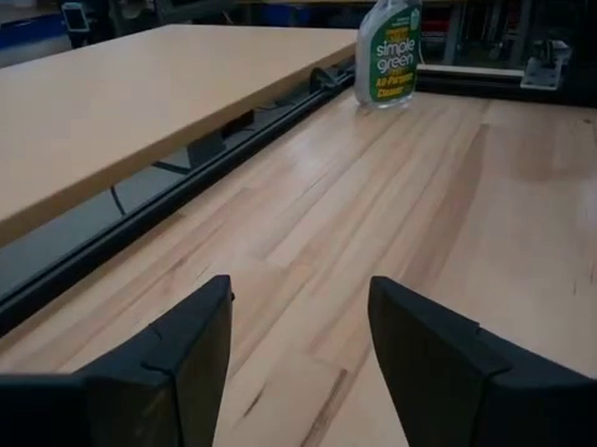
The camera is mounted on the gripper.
Prompt: What's the 3D distance pixel 481,54 to pixel 356,142, in m?
Response: 3.839

Prompt: What's the 3D distance pixel 396,122 to pixel 97,284, in m?
Response: 0.469

Prompt: What's the 3D distance pixel 139,68 to pixel 137,251, in m?
Response: 0.589

Prompt: Which would the camera see as farther away: pixel 530,282 or pixel 137,251?
Response: pixel 137,251

Prompt: Is pixel 396,122 nearer than 1 m to the camera or not? Answer yes or no.
Response: Yes

Prompt: How much greater is the camera distance to pixel 139,68 than to pixel 356,142, in m?
Response: 0.256

Prompt: Where along the depth axis is pixel 481,54, counting from the camera, in m?
Response: 3.756

Prompt: I'd like the distance from the camera to pixel 97,284. (in m)
Response: 0.342

